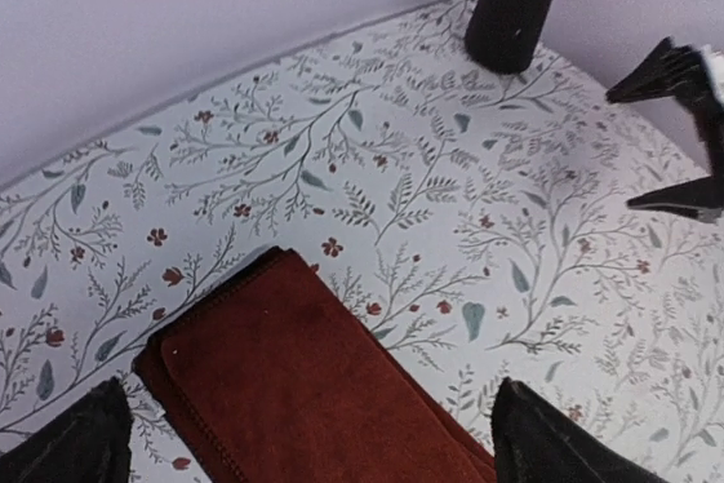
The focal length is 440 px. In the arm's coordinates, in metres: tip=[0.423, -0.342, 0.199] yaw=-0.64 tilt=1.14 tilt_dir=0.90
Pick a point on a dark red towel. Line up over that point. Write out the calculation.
Dark red towel: pixel (285, 399)
Going straight down, the gripper lands at: (291, 463)
Offset right in the image ≈ -0.004 m
Offset up in the image ≈ 0.041 m
Image right, in the arm's axes = (cos(yaw), sin(yaw)) = (cos(-0.64), sin(-0.64)) = (0.802, -0.597)
Image up, in the arm's axes = (-sin(yaw), cos(yaw)) = (0.597, 0.802)
Move = offset right · image right + offset up · image up = -0.004 · (0.802, -0.597) + 0.041 · (0.597, 0.802) = (0.021, 0.035) m
Target = tip + move = (0.423, -0.342) + (0.021, 0.035) = (0.444, -0.307) m
Distance to move = √(0.021² + 0.035²) = 0.041 m
Lined up to begin with (within 0.02 m)? 0.041 ≥ 0.02, so no
